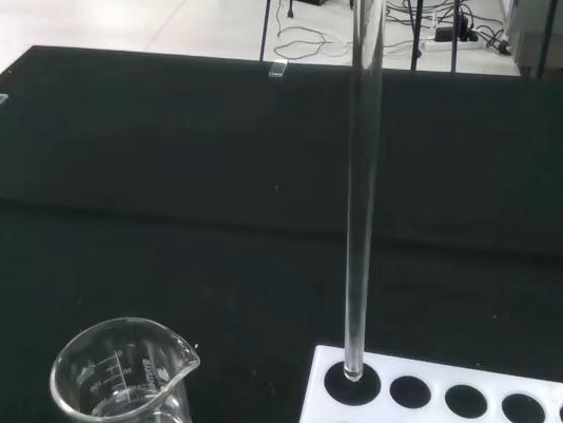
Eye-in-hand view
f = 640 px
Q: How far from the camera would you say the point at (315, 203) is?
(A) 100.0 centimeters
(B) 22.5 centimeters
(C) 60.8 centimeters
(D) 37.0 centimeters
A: C
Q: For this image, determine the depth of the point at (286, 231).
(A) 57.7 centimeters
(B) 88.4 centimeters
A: A
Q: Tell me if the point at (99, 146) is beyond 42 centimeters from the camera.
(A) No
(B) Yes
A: B
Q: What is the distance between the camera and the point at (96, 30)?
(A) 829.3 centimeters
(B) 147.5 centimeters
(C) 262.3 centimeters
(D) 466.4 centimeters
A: C
